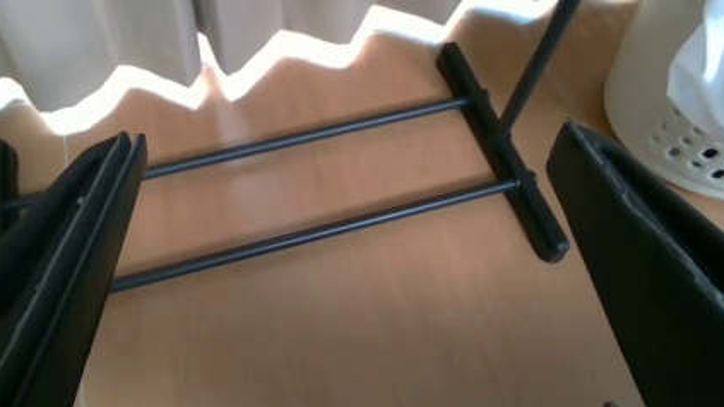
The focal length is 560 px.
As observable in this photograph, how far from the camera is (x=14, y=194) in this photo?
80.4cm

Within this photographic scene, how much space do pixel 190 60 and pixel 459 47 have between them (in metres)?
0.491

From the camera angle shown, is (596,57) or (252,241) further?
(596,57)

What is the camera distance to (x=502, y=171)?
0.894 m

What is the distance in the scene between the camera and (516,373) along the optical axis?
0.760 metres

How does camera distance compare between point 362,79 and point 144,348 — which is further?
point 362,79

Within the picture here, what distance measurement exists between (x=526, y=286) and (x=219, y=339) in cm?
43.0

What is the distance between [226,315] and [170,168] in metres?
0.252

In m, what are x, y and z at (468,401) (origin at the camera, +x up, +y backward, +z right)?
(-0.248, -0.737, 0.132)

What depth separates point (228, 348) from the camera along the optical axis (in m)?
0.738

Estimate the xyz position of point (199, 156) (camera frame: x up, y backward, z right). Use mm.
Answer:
(75, -862, -257)

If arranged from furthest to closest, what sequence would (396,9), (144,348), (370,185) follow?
(396,9)
(370,185)
(144,348)

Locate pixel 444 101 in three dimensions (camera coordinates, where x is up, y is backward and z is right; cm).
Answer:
(17.2, -95.2, 13.6)

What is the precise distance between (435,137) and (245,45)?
34.9 centimetres

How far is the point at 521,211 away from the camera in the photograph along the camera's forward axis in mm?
868

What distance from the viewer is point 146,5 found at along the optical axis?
775 millimetres

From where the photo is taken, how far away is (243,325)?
75.5 cm

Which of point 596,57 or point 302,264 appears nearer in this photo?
point 302,264

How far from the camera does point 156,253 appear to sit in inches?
31.11

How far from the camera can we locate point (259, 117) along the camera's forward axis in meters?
0.929

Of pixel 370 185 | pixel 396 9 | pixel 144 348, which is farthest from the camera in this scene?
pixel 396 9

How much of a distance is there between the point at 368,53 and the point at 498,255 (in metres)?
0.433

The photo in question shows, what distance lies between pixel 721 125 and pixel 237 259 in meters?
0.604
